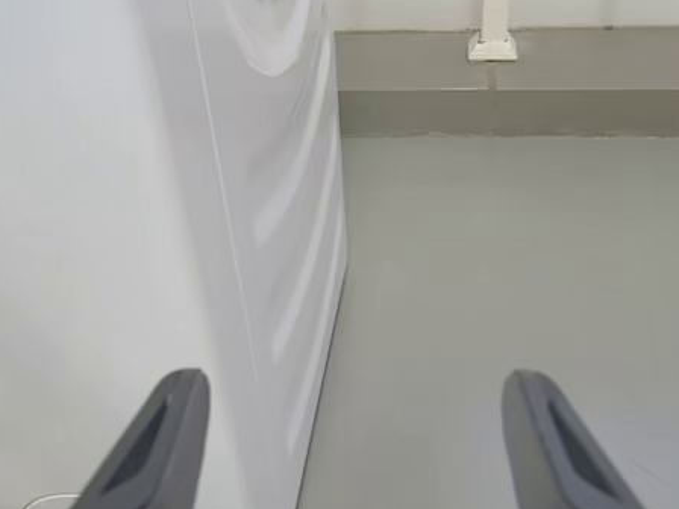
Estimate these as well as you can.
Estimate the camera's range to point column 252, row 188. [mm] 418
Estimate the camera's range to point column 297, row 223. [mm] 543
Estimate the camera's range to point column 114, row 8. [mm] 264
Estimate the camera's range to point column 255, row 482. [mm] 447
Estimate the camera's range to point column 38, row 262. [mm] 338
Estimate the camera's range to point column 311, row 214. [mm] 592
